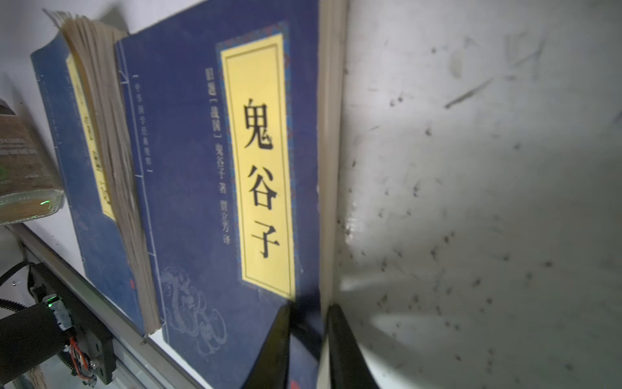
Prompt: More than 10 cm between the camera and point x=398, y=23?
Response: no

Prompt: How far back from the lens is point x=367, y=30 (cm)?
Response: 7.0 cm

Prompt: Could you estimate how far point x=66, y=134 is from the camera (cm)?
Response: 16.3 cm

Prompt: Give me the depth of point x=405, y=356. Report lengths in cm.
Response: 8.6 cm

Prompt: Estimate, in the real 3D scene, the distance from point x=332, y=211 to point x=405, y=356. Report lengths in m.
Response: 0.061 m

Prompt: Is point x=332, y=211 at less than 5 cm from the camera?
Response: no

